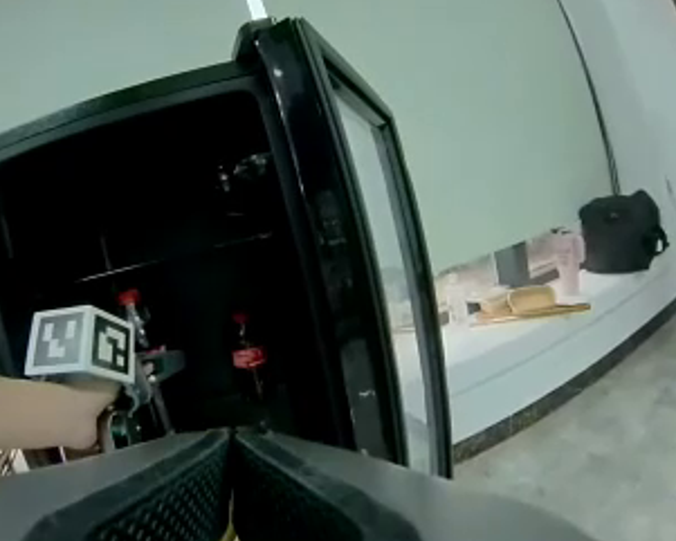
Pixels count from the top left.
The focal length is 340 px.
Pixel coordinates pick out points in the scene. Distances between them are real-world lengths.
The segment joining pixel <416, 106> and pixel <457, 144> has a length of 20.7 centimeters.
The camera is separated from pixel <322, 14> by 102.8 centimeters.
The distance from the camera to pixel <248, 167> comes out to 32.7 centimeters.
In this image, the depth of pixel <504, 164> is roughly 132.9 centimeters.
